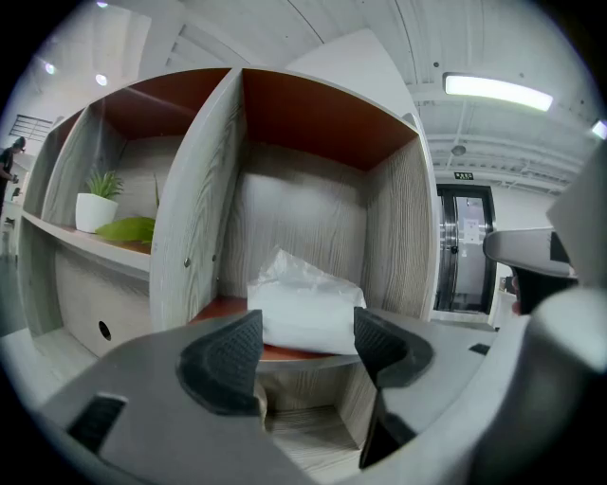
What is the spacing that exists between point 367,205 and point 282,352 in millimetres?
270

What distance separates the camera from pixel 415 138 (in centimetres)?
15.0

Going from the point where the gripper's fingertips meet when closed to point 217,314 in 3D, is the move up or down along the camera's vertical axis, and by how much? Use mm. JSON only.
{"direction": "down", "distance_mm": 28}

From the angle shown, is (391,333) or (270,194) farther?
(270,194)

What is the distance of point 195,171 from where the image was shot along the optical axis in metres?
0.09

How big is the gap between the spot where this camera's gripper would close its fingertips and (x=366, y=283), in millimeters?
161

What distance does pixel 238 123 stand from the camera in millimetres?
143

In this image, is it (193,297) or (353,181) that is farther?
(353,181)

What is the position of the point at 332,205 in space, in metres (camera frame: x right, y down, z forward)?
(0.045, -0.064, 0.246)

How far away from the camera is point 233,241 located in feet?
0.66

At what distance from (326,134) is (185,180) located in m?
0.20

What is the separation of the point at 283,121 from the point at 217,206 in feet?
0.50

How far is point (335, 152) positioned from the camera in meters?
0.23

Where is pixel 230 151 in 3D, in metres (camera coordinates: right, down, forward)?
(-0.097, -0.115, 0.152)

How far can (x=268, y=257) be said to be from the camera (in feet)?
0.70

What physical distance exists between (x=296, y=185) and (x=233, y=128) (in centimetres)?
12.6

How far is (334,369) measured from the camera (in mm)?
222

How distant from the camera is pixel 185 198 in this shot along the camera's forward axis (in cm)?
8.6

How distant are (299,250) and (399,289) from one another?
15.8 centimetres

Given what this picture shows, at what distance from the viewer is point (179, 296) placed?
0.290 ft

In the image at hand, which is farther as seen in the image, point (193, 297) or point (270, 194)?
point (270, 194)

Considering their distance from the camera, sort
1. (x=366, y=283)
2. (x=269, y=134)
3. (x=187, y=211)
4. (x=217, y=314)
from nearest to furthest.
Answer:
1. (x=187, y=211)
2. (x=217, y=314)
3. (x=269, y=134)
4. (x=366, y=283)

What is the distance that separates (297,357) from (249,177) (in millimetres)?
245

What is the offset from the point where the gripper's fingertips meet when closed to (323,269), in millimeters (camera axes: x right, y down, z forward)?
(20, -5, 126)

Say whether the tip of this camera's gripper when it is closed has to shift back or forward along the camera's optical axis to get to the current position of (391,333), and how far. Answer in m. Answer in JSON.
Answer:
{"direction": "back", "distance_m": 0.057}

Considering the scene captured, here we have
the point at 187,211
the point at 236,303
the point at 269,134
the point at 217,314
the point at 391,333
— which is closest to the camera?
the point at 391,333

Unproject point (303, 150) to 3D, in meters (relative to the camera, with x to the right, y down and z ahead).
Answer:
(-0.005, -0.164, 0.232)
